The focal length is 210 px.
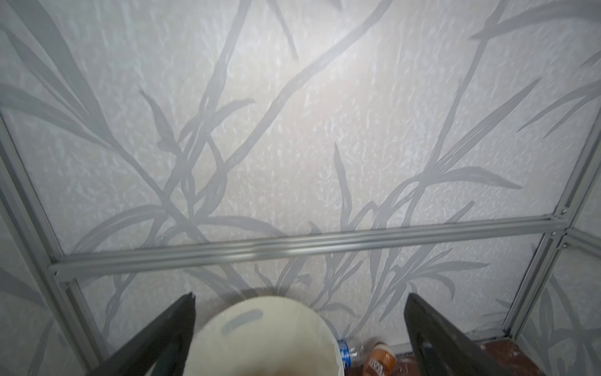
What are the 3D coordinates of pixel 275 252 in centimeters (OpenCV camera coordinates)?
(-5.2, 13.5, 46.6)

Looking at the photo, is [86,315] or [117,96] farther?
[86,315]

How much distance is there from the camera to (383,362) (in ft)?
1.828

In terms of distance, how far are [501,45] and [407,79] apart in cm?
19.7

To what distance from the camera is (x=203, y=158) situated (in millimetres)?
402

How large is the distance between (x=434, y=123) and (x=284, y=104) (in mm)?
320

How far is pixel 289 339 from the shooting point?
463 mm

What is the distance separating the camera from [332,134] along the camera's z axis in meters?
0.426

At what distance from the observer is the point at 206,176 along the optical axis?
0.416 meters

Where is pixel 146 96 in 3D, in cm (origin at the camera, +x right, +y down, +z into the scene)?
(-25.6, -14.3, 35.4)

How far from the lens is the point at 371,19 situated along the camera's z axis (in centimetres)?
36.5

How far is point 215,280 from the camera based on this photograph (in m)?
0.499

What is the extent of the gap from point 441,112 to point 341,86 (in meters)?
0.227

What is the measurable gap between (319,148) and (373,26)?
8.62 inches

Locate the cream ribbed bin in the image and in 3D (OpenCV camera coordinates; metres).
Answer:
(260, 338), at (-0.087, 0.316, 0.469)

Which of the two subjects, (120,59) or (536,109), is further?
(536,109)

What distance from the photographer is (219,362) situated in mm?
420

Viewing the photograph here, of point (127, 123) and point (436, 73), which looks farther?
point (436, 73)
